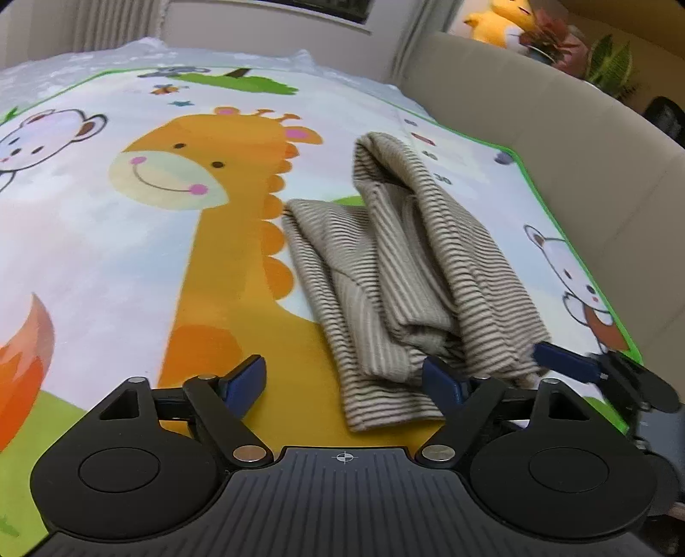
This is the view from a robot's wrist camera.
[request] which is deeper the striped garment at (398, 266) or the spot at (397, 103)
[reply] It would be the spot at (397, 103).
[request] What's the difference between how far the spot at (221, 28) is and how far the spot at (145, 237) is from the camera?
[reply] Something like 117.8 centimeters.
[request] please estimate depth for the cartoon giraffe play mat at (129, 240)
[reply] Estimated at 20.2 centimeters.
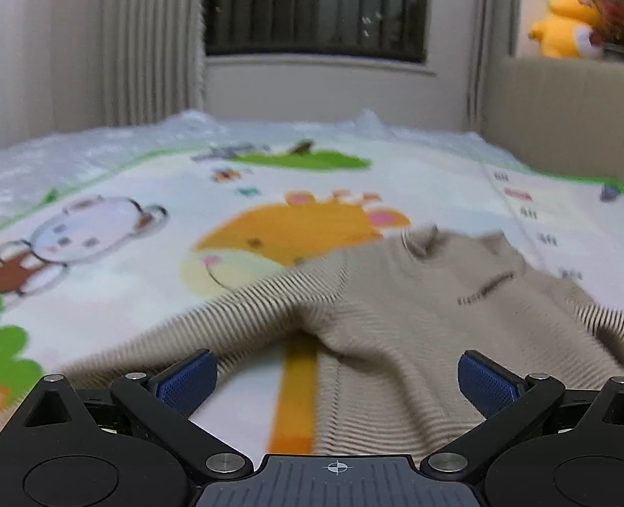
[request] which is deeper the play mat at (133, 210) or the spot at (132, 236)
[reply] It would be the play mat at (133, 210).
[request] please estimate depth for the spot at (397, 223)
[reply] Estimated at 45.6 centimeters.
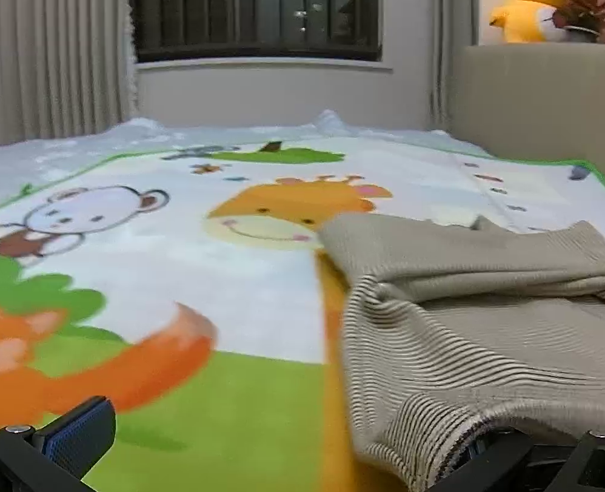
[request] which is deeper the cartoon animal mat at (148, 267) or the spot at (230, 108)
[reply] It would be the spot at (230, 108).
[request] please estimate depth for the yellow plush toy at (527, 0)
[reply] Estimated at 120.8 centimeters.
